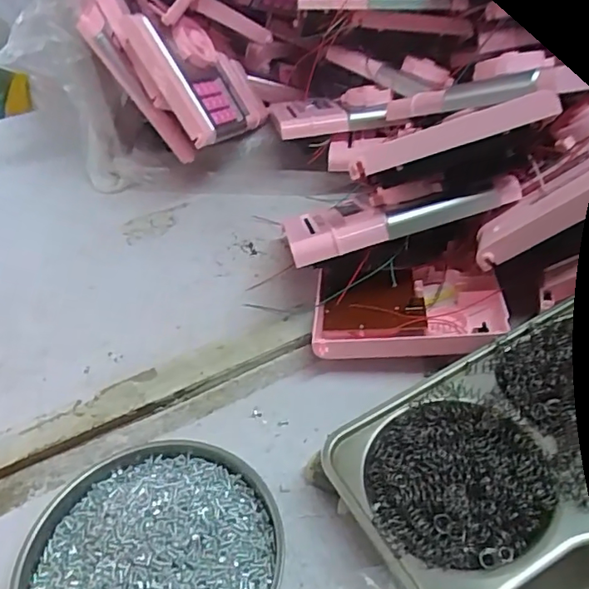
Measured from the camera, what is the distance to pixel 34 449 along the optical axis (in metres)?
0.370

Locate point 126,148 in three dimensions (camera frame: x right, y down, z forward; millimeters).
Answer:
(-188, -163, 638)

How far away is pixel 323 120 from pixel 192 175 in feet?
0.516

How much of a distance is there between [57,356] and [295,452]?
19.9cm

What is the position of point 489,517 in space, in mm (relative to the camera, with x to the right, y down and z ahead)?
(99, 113, 290)

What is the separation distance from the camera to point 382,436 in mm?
329

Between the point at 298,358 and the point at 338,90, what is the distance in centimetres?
32.8

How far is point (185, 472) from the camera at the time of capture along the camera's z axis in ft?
1.120

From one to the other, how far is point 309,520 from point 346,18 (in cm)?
45.9

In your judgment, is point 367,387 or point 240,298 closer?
point 367,387

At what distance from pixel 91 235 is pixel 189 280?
138mm

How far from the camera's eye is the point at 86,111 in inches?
23.77

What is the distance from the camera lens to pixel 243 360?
417 mm

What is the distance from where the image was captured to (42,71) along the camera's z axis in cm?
58.4

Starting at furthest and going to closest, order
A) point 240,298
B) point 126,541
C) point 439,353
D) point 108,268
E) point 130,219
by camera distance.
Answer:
point 130,219
point 108,268
point 240,298
point 439,353
point 126,541

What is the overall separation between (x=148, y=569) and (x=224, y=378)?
0.148 m

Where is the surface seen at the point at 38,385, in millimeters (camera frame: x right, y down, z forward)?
(-185, 66, 414)

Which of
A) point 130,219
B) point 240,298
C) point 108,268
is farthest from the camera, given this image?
point 130,219

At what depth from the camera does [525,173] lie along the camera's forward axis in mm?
403

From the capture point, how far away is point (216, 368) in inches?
16.25

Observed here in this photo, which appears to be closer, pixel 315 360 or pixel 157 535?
pixel 157 535

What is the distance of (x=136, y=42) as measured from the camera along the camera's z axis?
0.514 metres

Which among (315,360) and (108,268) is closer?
(315,360)
